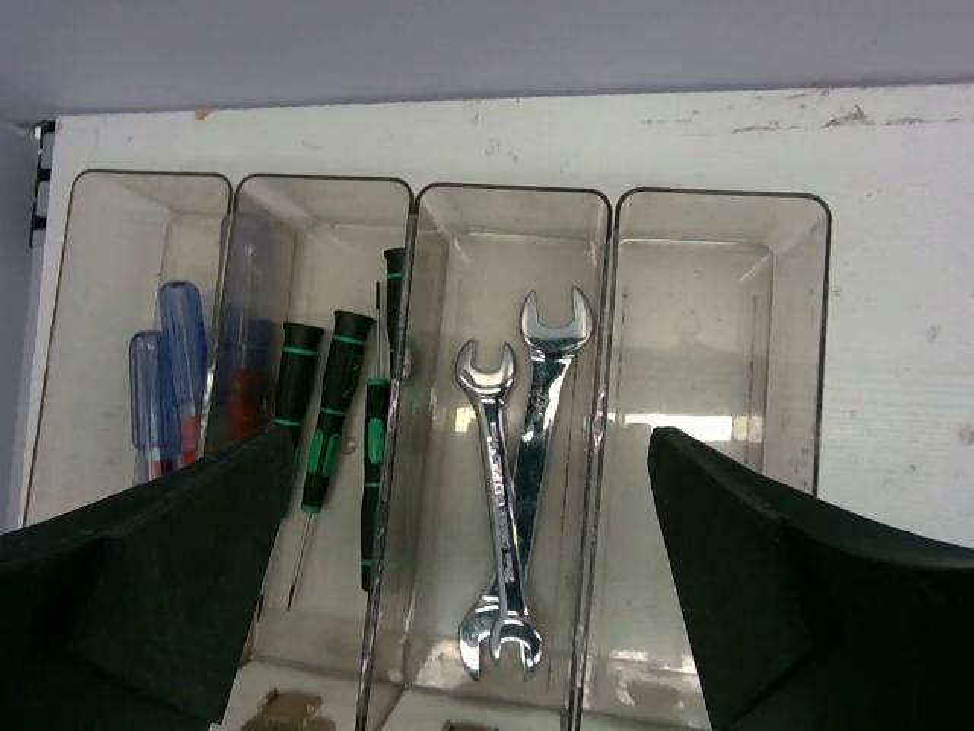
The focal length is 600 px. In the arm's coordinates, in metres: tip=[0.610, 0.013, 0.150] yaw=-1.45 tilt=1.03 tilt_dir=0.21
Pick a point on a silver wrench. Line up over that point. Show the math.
Silver wrench: at (484, 387)
Going straight down, the gripper lands at: (518, 447)
Offset right in the picture ≈ -0.015 m
Offset up in the picture ≈ 0.027 m
Picture right, in the arm's axes = (cos(yaw), sin(yaw)) = (cos(-1.45), sin(-1.45)) = (0.121, -0.993)
Picture up, in the arm's axes = (-sin(yaw), cos(yaw)) = (0.993, 0.121)
Move = offset right * picture right + offset up * picture up = -0.015 * (0.121, -0.993) + 0.027 * (0.993, 0.121) = (0.025, 0.018) m
Goal = tip + move = (0.610, 0.013) + (0.025, 0.018) = (0.635, 0.031) m
Length of the move = sqrt(0.025^2 + 0.018^2) = 0.031 m
Already lined up (within 0.02 m)? 0.031 >= 0.02, so no
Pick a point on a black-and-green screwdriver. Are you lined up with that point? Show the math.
Black-and-green screwdriver: at (346, 351)
Going straight down, the gripper lands at: (518, 447)
Offset right in the picture ≈ -0.078 m
Offset up in the picture ≈ 0.044 m
Picture right, in the arm's axes = (cos(yaw), sin(yaw)) = (cos(-1.45), sin(-1.45)) = (0.121, -0.993)
Picture up, in the arm's axes = (-sin(yaw), cos(yaw)) = (0.993, 0.121)
Move = offset right * picture right + offset up * picture up = -0.078 * (0.121, -0.993) + 0.044 * (0.993, 0.121) = (0.034, 0.083) m
Goal = tip + move = (0.610, 0.013) + (0.034, 0.083) = (0.644, 0.096) m
Length of the move = sqrt(0.034^2 + 0.083^2) = 0.090 m
Lined up (within 0.02 m)? 0.090 >= 0.02, so no
